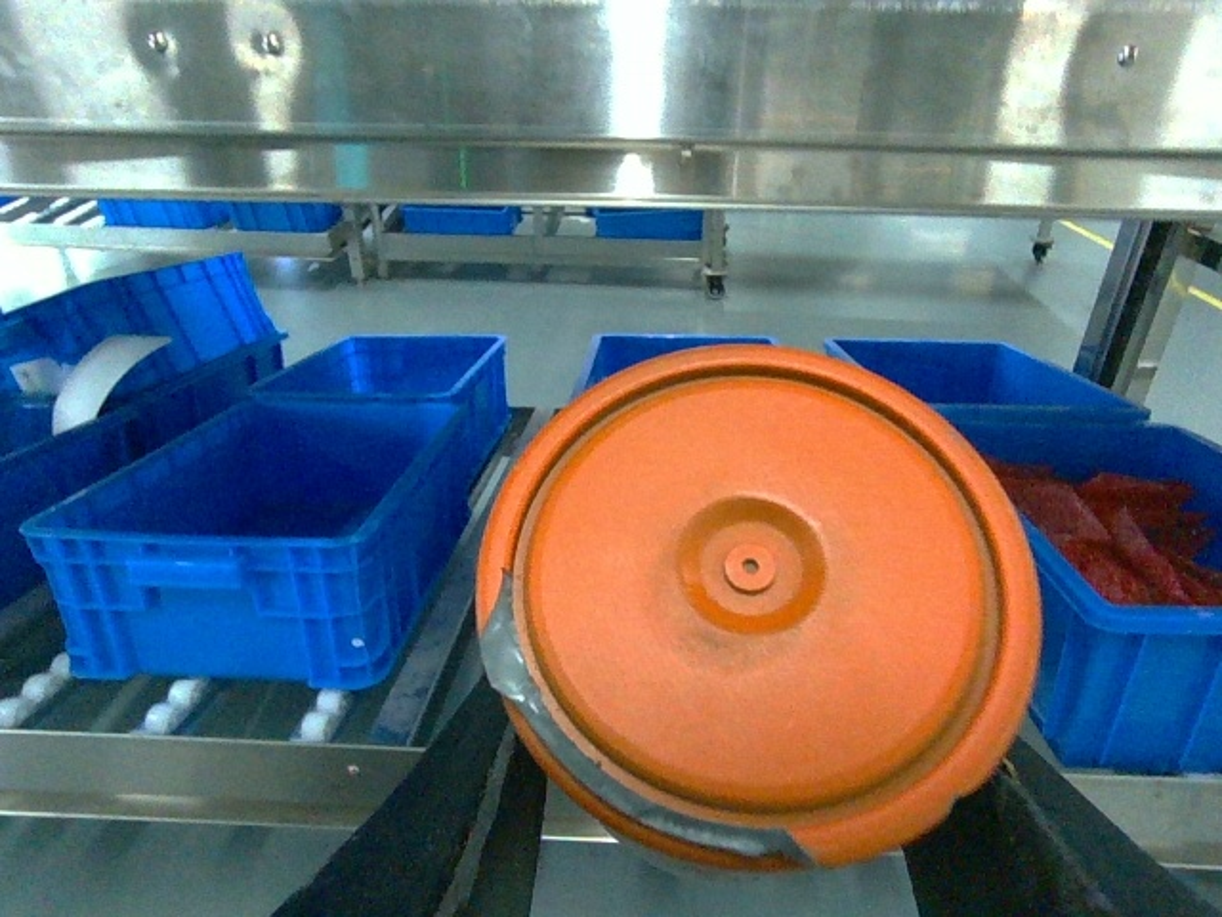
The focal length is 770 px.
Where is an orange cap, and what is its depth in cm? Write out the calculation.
Pixel: (770, 568)
Opposite edges: (500, 497), (1032, 682)
Apparent span = sqrt((1032 - 500)**2 + (682 - 497)**2) = 563 px
True span ~ 5.0 cm
Depth = focal length * true span / apparent span = 770 * 5.0 / 563 = 6.8 cm
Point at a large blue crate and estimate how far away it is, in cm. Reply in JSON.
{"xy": [277, 545], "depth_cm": 67.1}
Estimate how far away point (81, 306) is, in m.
1.06
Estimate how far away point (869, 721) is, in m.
0.07
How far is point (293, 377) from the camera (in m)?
1.23
